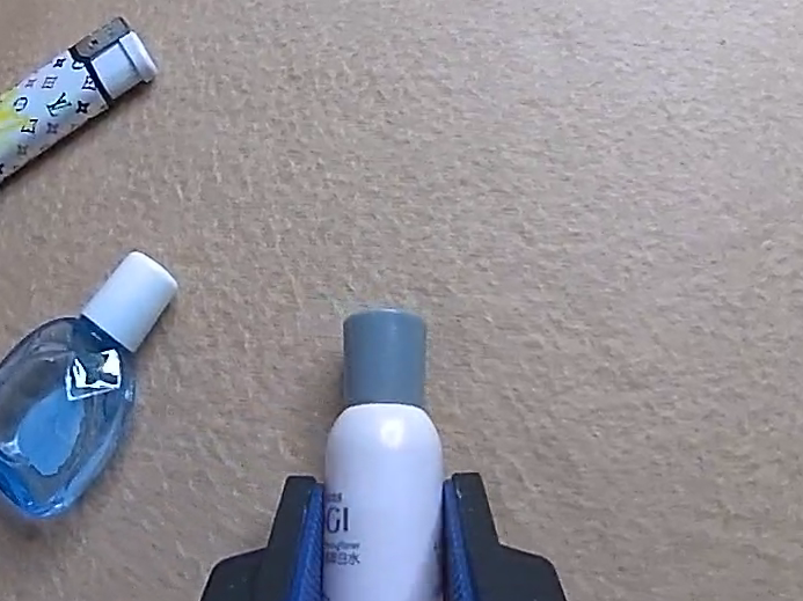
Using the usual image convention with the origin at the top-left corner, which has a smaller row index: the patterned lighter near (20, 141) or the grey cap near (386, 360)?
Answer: the patterned lighter
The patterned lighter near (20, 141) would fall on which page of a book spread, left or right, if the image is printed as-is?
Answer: left
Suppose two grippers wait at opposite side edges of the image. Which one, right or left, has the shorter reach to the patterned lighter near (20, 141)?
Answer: left
